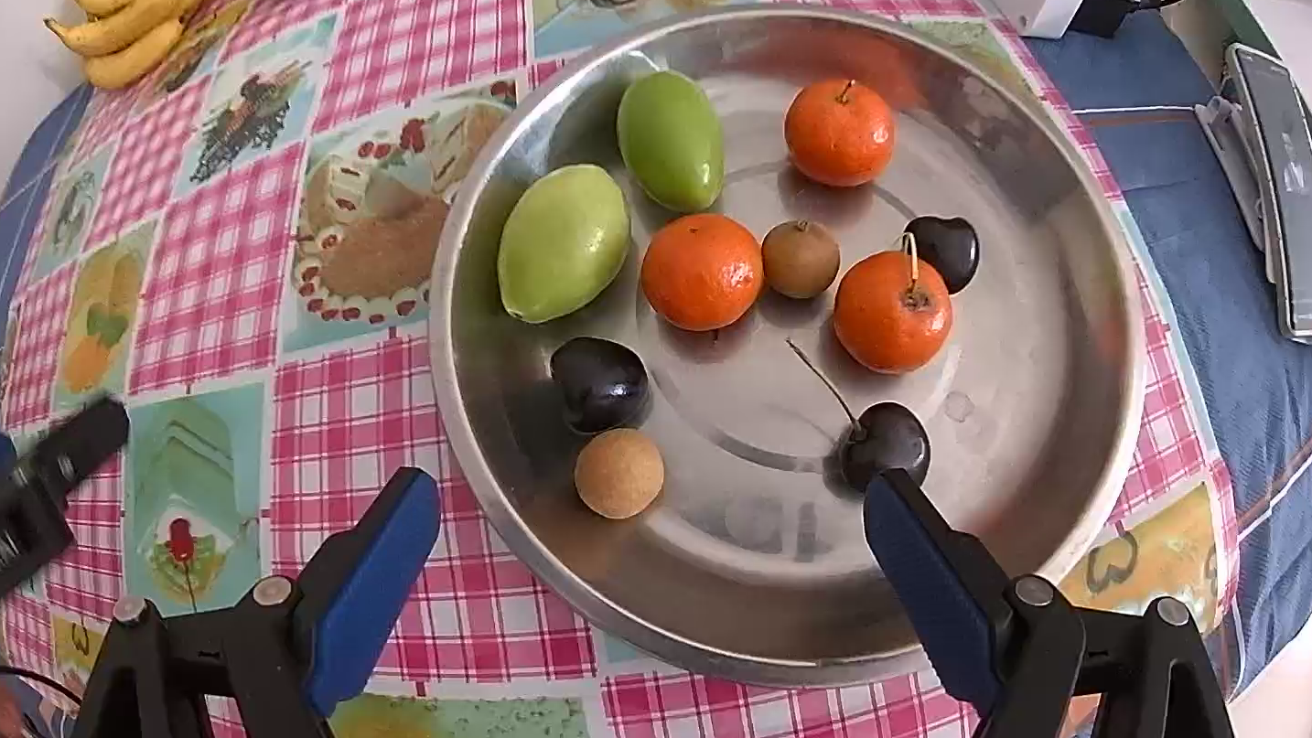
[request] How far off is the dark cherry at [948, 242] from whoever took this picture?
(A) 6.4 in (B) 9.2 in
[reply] (A)
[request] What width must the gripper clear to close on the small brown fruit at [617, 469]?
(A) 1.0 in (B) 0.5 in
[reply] (A)
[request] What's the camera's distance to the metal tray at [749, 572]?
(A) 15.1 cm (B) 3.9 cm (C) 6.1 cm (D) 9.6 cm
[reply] (A)
